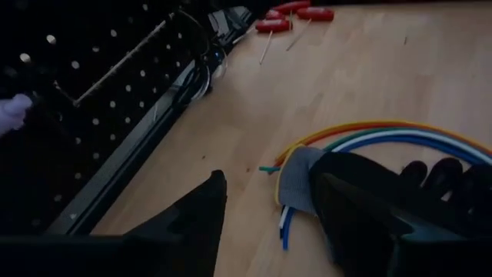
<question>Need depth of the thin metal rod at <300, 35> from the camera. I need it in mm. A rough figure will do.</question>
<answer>475 millimeters</answer>
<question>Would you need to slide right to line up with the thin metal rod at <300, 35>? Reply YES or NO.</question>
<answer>YES</answer>
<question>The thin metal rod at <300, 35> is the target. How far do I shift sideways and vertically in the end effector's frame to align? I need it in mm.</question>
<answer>89 millimeters right / 84 millimeters up</answer>
